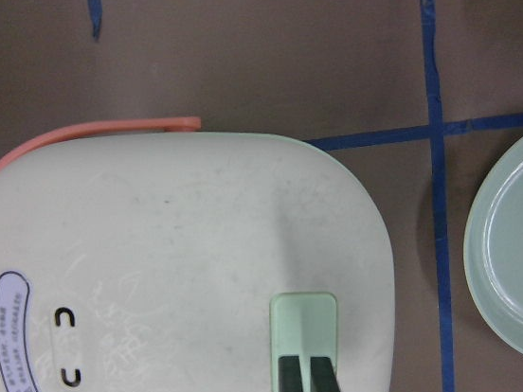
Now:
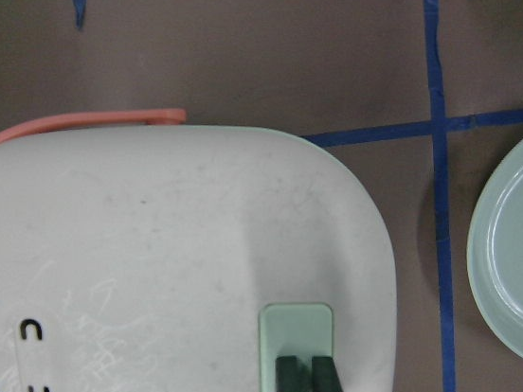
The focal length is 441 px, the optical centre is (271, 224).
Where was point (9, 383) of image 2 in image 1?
[43, 365]
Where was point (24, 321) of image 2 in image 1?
[58, 309]
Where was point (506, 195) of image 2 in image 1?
[501, 196]
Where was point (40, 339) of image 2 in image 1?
[72, 325]
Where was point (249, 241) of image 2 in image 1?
[261, 237]
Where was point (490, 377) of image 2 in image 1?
[487, 370]
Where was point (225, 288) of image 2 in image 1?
[240, 279]
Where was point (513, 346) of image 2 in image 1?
[509, 339]
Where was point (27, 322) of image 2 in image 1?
[61, 310]
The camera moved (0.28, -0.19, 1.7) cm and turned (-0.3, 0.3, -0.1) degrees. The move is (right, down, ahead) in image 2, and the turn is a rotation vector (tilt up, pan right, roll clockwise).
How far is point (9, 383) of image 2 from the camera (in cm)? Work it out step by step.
Match in image 1: (43, 365)
Lens distortion: small
Corrected for the turn = (43, 365) rotated by (0.3, -0.3, 0.1) degrees = (40, 362)
Disparity in x = 40 − 9 = 31 px
Pixels from centre = 40 − 271 = -231 px
Depth = (focal length × move right − pixels from centre × move ahead) / disparity = (441 × 0.28 − (-231) × 1.7) / 31 = (123.48 − (-392.7)) / 31 = 516.18 / 31 = 16.7 cm
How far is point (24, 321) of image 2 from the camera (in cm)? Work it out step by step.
Match in image 1: (58, 309)
Lens distortion: small
Corrected for the turn = (58, 309) rotated by (0.3, -0.3, 0.1) degrees = (55, 306)
Disparity in x = 55 − 24 = 31 px
Pixels from centre = 55 − 271 = -216 px
Depth = (focal length × move right − pixels from centre × move ahead) / disparity = (441 × 0.28 − (-216) × 1.7) / 31 = (123.48 − (-367.2)) / 31 = 490.68 / 31 = 15.8 cm
